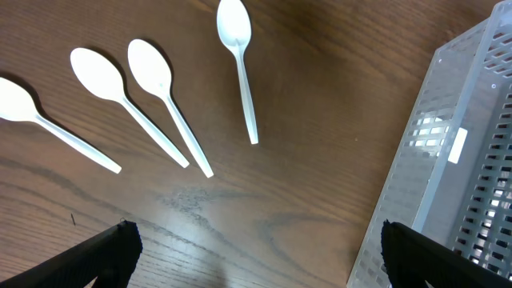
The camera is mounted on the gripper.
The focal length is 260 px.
For the fingers to line up with the white spoon near (148, 64), the hand should shift 120 mm left.
The white spoon near (148, 64) is at a depth of 284 mm.
